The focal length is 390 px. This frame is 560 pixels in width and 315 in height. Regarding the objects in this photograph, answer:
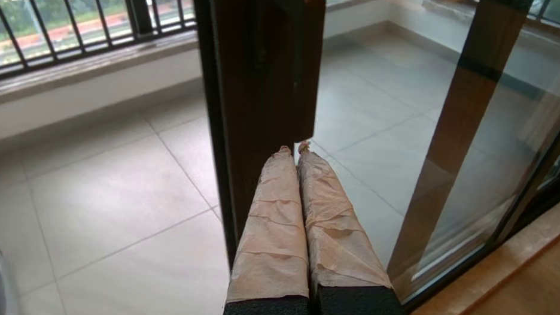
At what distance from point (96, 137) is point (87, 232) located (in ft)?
2.133

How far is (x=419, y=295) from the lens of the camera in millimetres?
1155

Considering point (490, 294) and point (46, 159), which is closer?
point (490, 294)

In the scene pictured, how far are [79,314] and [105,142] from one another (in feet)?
3.271

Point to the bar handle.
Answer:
(297, 52)

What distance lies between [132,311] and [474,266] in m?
1.149

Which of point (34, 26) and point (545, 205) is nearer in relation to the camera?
point (545, 205)

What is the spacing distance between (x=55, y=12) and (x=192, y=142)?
94.6cm

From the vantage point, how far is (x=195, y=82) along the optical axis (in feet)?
7.630

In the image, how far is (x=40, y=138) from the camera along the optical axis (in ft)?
6.668

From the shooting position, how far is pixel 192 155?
1987 mm

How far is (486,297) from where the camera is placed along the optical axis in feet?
3.927

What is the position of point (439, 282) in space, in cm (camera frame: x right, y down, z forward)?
(48.1, 38.0, 118.6)

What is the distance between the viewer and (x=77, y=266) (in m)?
1.446

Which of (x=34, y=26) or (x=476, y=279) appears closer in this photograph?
(x=476, y=279)

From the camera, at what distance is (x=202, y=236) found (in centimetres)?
159.5

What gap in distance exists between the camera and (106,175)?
1.863 m

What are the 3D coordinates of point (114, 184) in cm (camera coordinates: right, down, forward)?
(-78.4, 12.9, 181.7)
